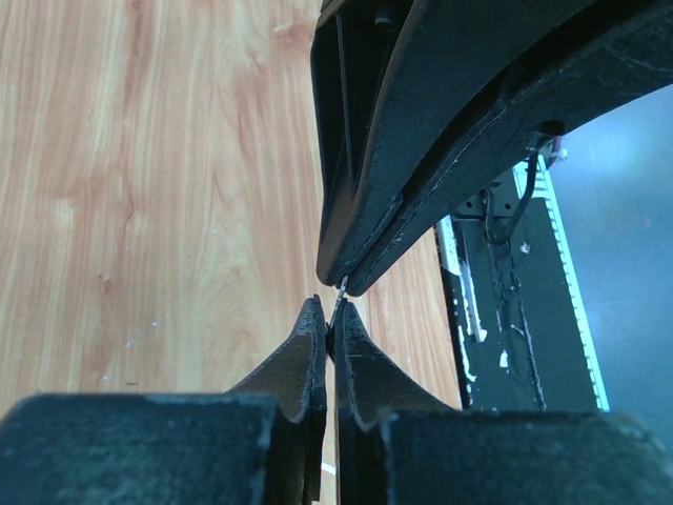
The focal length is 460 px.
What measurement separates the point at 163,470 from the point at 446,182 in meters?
0.094

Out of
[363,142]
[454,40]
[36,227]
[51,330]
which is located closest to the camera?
[454,40]

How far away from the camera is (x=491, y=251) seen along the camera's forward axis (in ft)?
1.338

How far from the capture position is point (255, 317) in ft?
1.110

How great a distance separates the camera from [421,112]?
3.59 inches

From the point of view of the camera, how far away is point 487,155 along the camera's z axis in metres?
0.102

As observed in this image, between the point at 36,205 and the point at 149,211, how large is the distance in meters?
0.078

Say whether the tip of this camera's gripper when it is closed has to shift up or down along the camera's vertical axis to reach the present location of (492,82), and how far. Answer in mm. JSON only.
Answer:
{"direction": "up", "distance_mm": 52}

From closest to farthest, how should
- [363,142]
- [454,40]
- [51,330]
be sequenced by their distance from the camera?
[454,40] → [363,142] → [51,330]

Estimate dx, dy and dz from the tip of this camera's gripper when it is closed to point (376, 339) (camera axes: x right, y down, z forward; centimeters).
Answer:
(3.3, 4.9, 20.6)

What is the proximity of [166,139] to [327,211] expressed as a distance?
272mm

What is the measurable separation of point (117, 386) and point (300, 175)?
21.3 centimetres

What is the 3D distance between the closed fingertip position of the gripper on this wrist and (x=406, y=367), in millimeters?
223

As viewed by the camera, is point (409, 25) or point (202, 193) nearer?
point (409, 25)

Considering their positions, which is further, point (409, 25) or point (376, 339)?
point (376, 339)

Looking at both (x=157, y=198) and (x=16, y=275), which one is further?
(x=157, y=198)

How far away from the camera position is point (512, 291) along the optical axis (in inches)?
15.70

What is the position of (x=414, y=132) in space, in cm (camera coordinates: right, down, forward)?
(1.6, -2.5, 9.6)

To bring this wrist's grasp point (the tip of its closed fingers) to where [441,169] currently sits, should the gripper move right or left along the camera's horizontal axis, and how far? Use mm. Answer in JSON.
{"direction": "right", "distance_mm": 26}

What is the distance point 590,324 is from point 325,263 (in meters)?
0.355

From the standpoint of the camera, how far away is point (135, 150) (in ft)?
1.182

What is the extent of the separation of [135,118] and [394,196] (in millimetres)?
326

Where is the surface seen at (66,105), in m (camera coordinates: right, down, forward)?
(-0.215, -0.117, 0.360)

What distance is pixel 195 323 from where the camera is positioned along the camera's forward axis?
32.6 centimetres

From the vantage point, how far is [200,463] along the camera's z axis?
0.031 m

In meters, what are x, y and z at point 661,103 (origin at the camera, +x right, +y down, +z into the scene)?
(0.386, -0.177, 0.535)

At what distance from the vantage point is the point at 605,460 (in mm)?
32
